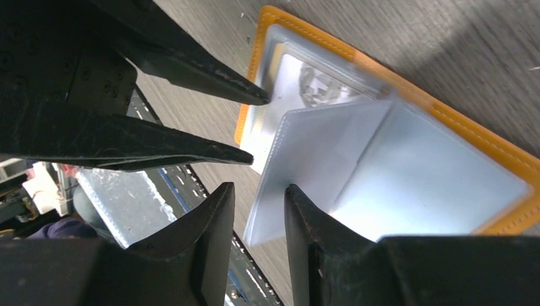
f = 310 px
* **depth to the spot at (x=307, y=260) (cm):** 7.2
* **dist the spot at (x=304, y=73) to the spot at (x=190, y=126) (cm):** 15.8
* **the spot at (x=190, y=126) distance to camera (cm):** 28.4
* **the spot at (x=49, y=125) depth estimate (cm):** 9.7
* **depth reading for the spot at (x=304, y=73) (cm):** 15.7
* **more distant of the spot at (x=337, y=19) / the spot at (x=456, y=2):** spot at (x=337, y=19)
